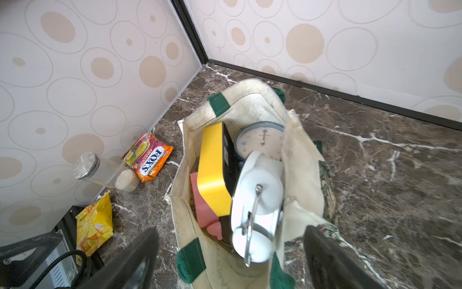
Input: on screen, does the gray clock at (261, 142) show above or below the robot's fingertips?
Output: above
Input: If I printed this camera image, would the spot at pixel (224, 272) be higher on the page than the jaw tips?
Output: nope
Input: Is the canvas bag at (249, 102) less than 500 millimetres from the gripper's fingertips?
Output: yep
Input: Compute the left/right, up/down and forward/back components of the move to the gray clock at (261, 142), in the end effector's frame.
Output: 55 millimetres right; 41 millimetres down; 200 millimetres forward
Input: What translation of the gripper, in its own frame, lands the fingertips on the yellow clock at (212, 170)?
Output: 28 millimetres left; 54 millimetres down; 137 millimetres forward
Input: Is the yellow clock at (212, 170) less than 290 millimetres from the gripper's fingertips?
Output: yep
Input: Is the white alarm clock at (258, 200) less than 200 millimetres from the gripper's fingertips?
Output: yep
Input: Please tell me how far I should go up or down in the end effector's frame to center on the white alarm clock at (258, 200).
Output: 35 millimetres down
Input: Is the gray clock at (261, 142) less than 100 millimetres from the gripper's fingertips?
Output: nope
